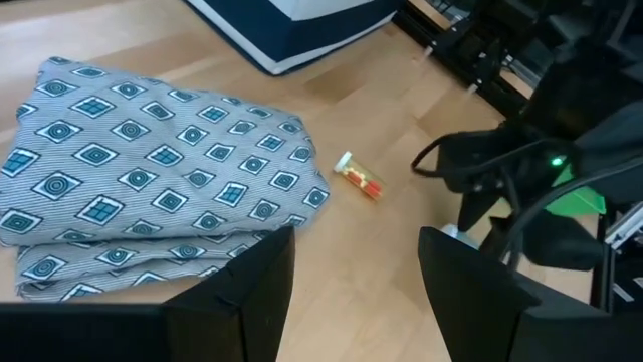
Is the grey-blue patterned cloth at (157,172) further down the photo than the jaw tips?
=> No.
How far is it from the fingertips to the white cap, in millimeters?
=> Around 261mm, I'd say.
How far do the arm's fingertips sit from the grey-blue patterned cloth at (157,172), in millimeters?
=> The gap is 183mm.
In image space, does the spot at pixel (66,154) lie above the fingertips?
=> Yes.
